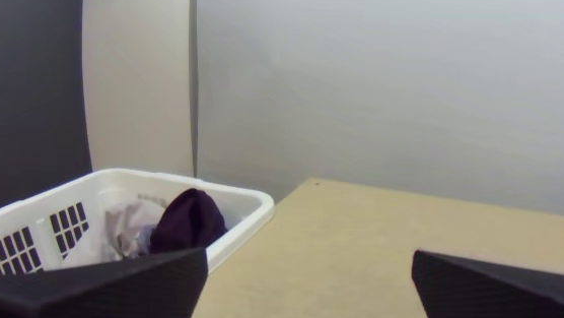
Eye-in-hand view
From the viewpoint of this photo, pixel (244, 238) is 34.1 cm away.
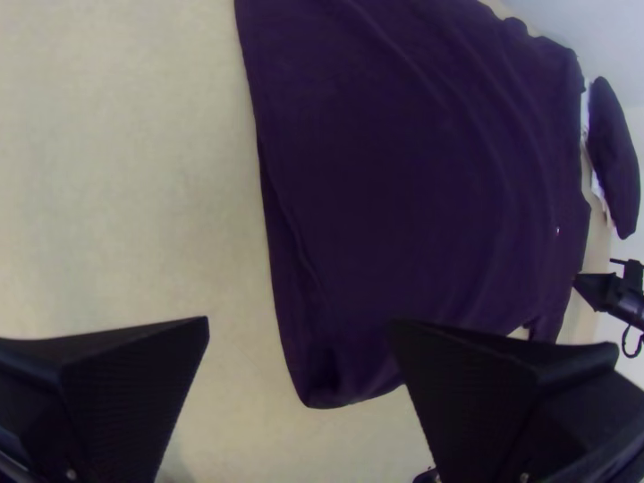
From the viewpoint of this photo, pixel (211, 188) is 21.1 cm away.
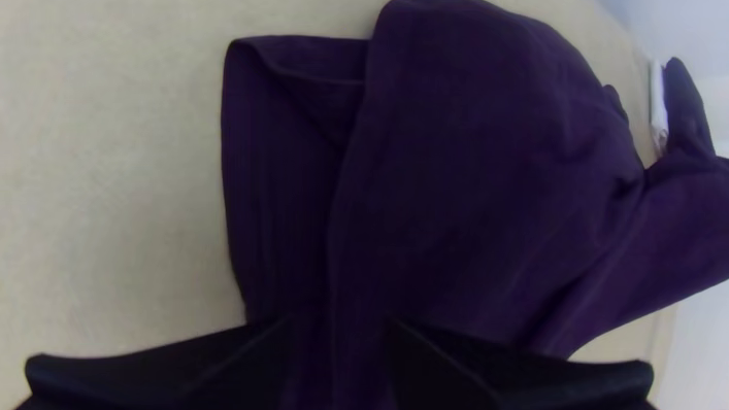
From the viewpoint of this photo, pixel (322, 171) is 14.4 cm away.
